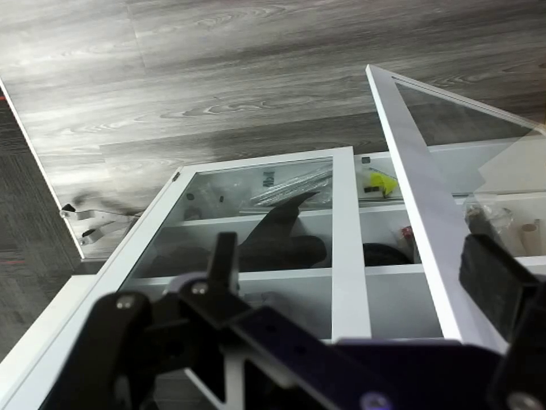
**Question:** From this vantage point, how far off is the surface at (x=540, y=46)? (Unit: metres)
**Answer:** 1.25 meters

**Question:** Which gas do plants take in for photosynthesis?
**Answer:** Carbon dioxide

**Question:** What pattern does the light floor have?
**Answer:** It has a streaky wood-grain pattern.

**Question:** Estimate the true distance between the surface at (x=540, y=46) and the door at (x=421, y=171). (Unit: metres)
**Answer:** 0.97 meters

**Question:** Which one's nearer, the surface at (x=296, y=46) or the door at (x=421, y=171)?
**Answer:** The door at (x=421, y=171)

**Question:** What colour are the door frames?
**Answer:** The door frames are white.

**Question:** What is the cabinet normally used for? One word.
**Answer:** Storage

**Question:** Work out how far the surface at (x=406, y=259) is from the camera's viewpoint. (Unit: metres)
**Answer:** 1.11 meters

